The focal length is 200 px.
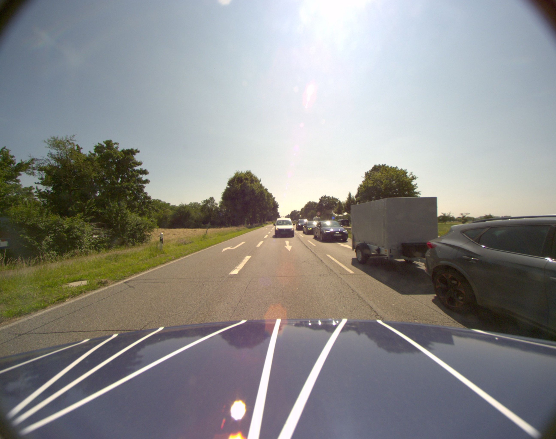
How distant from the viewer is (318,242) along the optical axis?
47.0ft

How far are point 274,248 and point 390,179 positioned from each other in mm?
29807

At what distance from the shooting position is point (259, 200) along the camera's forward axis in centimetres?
4656

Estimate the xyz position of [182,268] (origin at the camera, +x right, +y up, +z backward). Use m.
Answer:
(-3.54, -1.71, -7.12)

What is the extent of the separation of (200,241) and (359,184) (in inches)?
1264

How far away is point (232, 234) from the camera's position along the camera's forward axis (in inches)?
897

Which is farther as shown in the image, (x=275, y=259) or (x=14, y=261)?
(x=14, y=261)

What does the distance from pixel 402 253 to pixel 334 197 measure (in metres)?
76.6

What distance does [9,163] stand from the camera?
22.5 m

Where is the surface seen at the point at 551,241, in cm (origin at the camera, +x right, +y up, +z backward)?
(304, -22, -217)

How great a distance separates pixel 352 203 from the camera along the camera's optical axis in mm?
57918

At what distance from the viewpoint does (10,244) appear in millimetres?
10341

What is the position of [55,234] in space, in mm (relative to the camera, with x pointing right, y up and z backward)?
(-13890, -785, -12102)

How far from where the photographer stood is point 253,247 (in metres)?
11.9

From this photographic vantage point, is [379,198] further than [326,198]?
No

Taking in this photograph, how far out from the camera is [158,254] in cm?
888

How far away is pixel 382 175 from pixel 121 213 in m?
36.9

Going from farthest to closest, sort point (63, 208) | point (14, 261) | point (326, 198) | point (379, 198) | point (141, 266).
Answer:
point (326, 198), point (379, 198), point (63, 208), point (14, 261), point (141, 266)

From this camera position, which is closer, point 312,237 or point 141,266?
point 141,266

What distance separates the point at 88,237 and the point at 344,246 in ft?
59.7

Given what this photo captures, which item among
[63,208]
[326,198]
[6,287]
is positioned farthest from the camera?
[326,198]

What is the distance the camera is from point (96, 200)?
59.3ft

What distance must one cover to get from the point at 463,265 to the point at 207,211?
69659 millimetres
